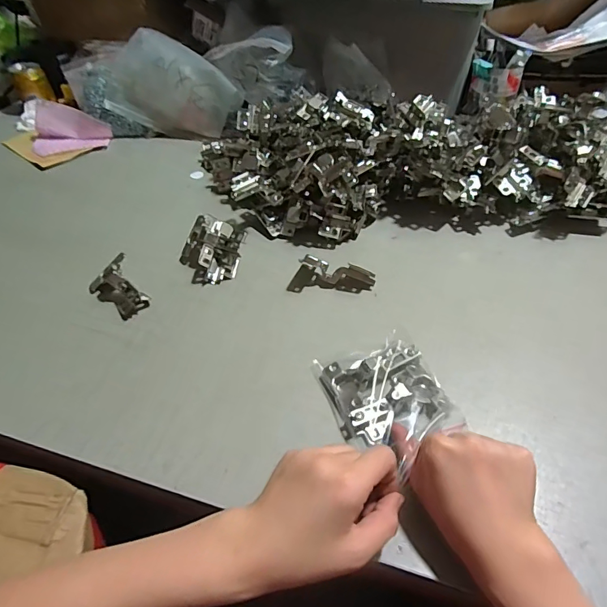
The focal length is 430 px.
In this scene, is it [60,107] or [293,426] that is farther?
[60,107]

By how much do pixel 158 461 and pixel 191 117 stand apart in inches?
26.12

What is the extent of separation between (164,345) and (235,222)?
0.24 metres

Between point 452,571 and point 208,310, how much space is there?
37.5cm

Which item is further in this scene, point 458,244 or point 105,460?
point 458,244

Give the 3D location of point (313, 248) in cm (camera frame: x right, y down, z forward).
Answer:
(1.7, -7.9, 61.4)

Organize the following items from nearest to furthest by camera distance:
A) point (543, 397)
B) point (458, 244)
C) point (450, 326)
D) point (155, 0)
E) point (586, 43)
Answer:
1. point (543, 397)
2. point (450, 326)
3. point (458, 244)
4. point (586, 43)
5. point (155, 0)

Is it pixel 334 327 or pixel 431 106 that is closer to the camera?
pixel 334 327

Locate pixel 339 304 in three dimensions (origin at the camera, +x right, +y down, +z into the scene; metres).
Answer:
(0.047, 0.001, 0.540)

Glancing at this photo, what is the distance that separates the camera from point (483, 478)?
1.014 ft

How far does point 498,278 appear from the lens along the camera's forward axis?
550 mm

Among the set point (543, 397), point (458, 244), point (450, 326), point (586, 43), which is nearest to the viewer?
point (543, 397)

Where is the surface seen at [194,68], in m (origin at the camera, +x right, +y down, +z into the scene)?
(-0.195, -0.427, 0.795)

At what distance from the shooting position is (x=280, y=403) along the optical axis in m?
0.46

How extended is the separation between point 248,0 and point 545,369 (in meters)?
0.78

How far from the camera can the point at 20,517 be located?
40.3 cm

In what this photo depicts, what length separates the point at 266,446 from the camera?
1.401 feet

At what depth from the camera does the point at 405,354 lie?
1.483 ft

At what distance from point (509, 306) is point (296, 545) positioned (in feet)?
1.19

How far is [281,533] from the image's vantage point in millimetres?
299

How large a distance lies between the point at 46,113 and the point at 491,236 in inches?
32.83

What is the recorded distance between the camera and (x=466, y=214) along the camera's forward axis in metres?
0.64

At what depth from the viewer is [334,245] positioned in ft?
2.02
